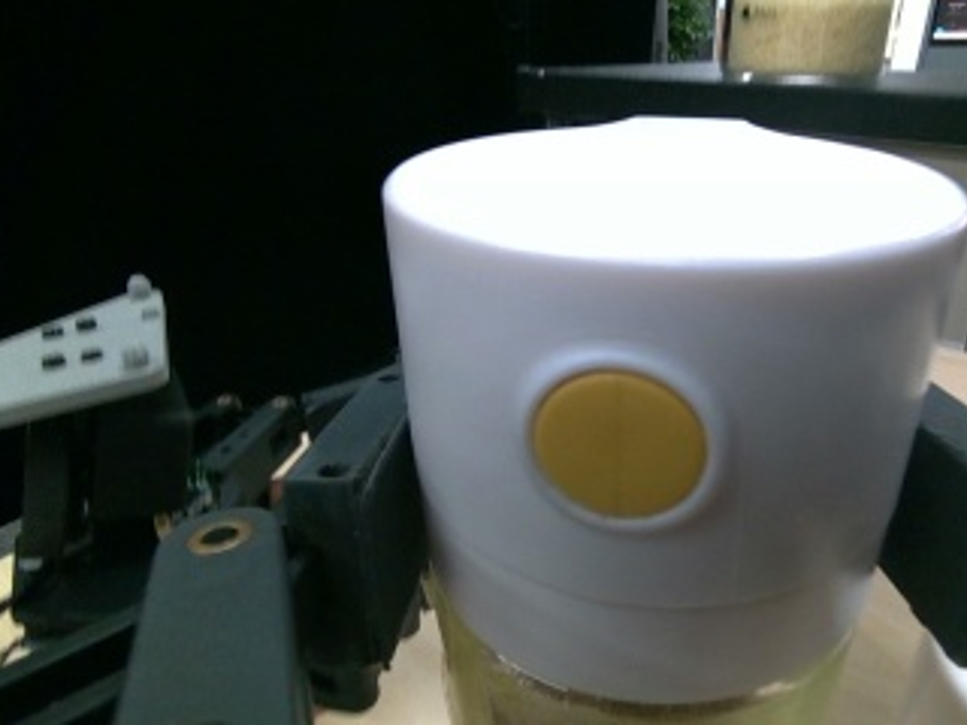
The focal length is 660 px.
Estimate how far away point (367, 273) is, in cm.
145.7
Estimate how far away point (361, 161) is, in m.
1.36
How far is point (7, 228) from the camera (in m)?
0.93
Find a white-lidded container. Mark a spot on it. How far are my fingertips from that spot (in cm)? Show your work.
Where the fingertips would meet: at (633, 398), depth ≈ 11.2 cm
White-lidded container: at (675, 276), depth ≈ 5.1 cm
Forward = object depth - fingertip depth = 5.1 - 11.2 = -6.1 cm
Right of the fingertips ≈ -0.2 cm
Down from the fingertips ≈ -1.3 cm
Straight-line distance = √(forward² + right² + down²) = √((-6.1)² + (-0.2)² + (-1.3)²) = 6.2 cm
